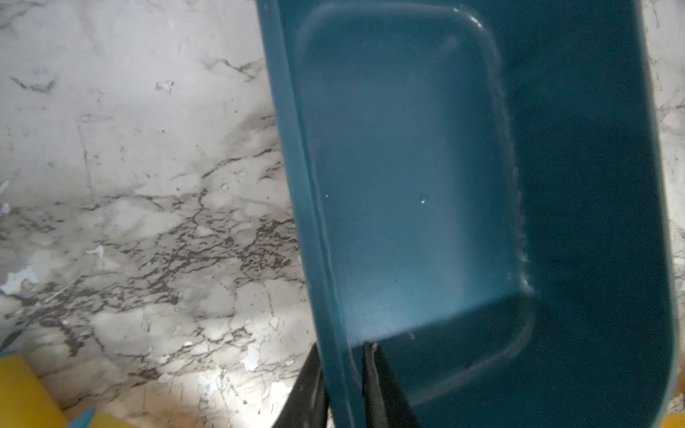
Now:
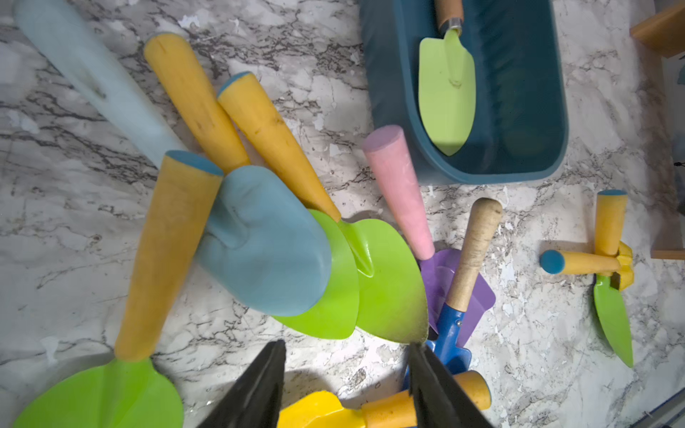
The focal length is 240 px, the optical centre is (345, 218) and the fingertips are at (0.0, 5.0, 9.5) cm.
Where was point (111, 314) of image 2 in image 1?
out of view
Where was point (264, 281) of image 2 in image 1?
out of view
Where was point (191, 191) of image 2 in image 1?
out of view
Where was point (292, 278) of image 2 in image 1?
out of view
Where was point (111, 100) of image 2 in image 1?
out of view
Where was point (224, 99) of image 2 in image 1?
out of view
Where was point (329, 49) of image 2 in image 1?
[261, 234]
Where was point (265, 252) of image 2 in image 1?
out of view
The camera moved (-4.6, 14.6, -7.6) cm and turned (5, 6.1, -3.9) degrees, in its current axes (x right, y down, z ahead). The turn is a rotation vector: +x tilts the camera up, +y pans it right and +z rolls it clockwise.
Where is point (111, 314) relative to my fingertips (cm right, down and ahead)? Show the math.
In image 1: out of view, so can't triangulate
Estimated depth ≈ 13.6 cm
Right of the camera ≈ -13.3 cm
Down from the camera ≈ 5.1 cm
Offset = (right, down, depth) − fingertips = (-13.3, 5.1, 13.6) − (0.0, 5.0, 9.5) = (-13.3, 0.1, 4.1) cm
Between the fingers? no
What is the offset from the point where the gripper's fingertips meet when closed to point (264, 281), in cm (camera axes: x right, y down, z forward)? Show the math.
In image 1: out of view, so can't triangulate
Estimated depth ≈ 14.1 cm
Right of the camera ≈ -4.8 cm
Down from the camera ≈ 3.5 cm
Offset = (right, down, depth) − fingertips = (-4.8, 3.5, 14.1) − (0.0, 5.0, 9.5) = (-4.8, -1.5, 4.6) cm
Between the fingers? no
